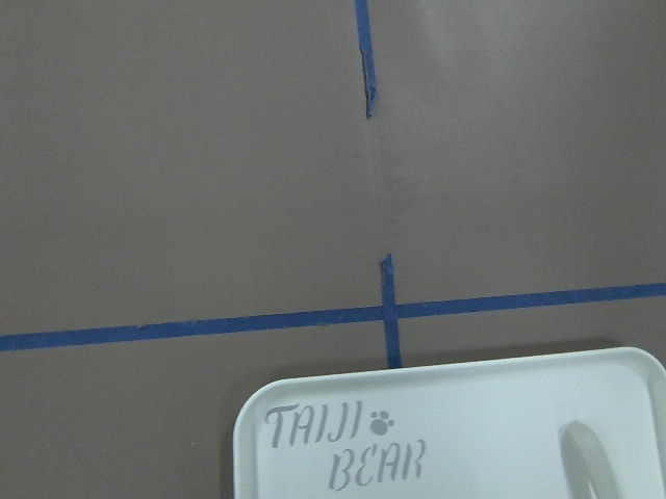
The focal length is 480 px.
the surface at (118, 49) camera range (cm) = 34.4
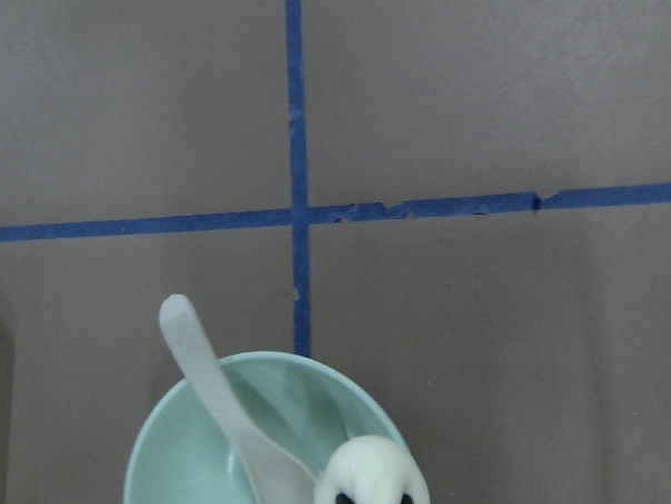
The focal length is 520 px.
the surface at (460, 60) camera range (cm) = 28.6
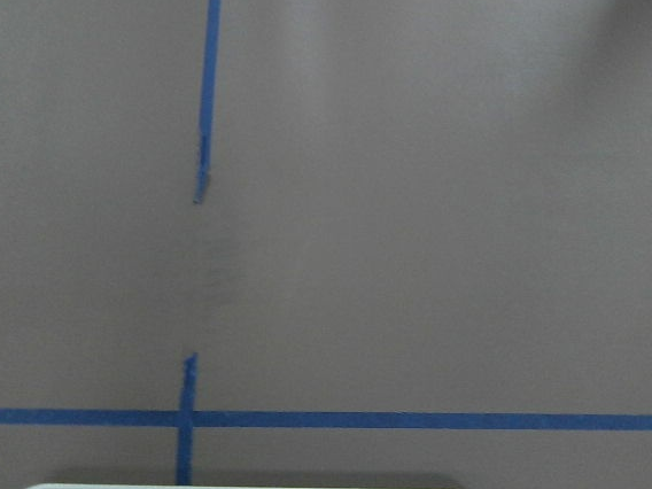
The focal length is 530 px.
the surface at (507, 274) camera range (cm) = 37.3
